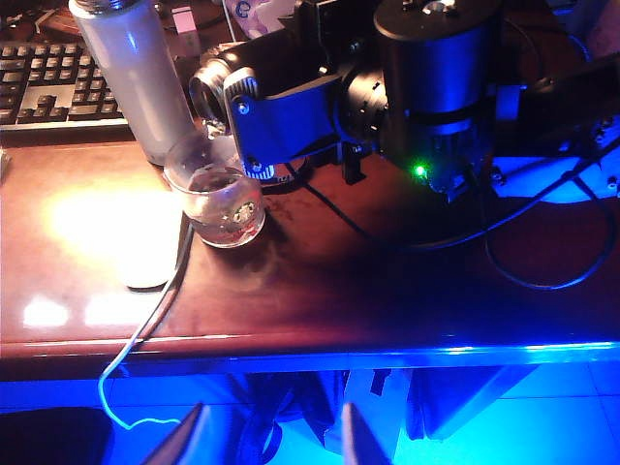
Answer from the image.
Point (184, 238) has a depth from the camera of forty-five centimetres.
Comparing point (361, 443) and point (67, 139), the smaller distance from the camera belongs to point (361, 443).
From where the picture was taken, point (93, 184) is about forty-nine centimetres away.
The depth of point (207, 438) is nine centimetres.
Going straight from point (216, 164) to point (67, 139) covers twenty-five centimetres.
